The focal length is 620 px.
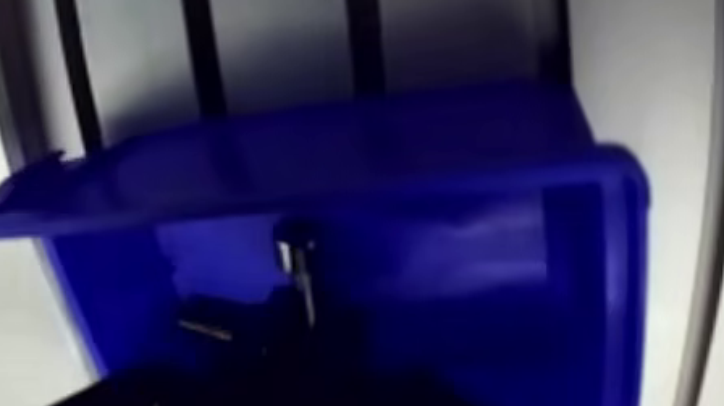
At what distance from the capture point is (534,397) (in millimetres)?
187

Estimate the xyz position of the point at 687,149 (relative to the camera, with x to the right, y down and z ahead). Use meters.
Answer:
(0.090, -0.016, 0.156)

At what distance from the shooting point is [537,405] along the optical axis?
0.185 meters

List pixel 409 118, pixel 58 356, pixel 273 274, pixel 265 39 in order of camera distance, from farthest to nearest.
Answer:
pixel 58 356 > pixel 273 274 > pixel 265 39 > pixel 409 118

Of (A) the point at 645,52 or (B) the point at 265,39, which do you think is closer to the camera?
(A) the point at 645,52

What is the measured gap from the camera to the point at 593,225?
11.5 cm

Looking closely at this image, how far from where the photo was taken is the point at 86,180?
14.7 centimetres

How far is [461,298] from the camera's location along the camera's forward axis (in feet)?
0.611

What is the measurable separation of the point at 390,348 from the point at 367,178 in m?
0.107

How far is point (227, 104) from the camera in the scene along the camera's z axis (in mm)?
182

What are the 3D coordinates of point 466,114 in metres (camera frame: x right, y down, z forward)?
(0.023, -0.020, 0.135)

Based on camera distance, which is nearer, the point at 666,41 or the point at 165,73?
the point at 666,41

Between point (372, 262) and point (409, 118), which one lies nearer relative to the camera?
point (409, 118)

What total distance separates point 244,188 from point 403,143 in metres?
0.032

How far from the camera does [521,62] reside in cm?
15.9

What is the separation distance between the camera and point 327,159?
0.120 metres

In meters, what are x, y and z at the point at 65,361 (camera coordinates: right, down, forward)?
(-0.124, 0.063, 0.230)

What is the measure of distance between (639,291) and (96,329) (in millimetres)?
166

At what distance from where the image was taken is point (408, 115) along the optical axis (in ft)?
0.467

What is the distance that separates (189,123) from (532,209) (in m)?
0.106

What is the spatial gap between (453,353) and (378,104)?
0.277 ft

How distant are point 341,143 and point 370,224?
2.27 inches

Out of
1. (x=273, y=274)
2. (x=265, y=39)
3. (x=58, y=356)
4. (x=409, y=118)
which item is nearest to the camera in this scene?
(x=409, y=118)
